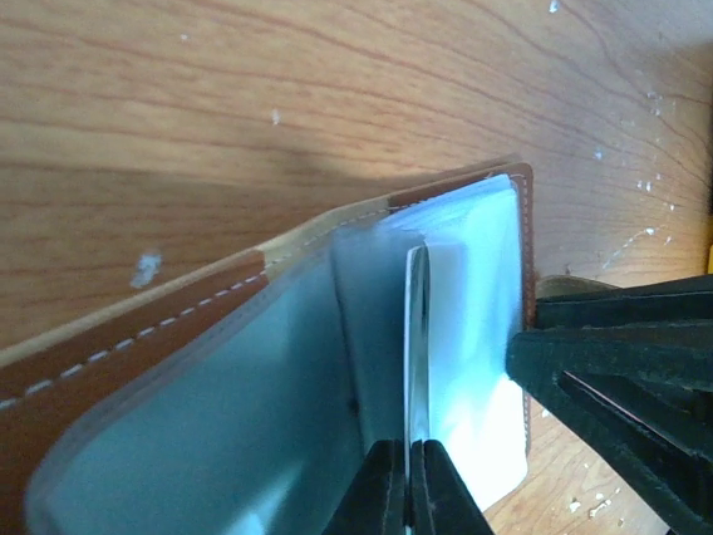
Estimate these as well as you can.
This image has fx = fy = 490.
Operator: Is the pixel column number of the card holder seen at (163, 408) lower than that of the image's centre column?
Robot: yes
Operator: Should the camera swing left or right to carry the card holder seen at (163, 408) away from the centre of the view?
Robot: right
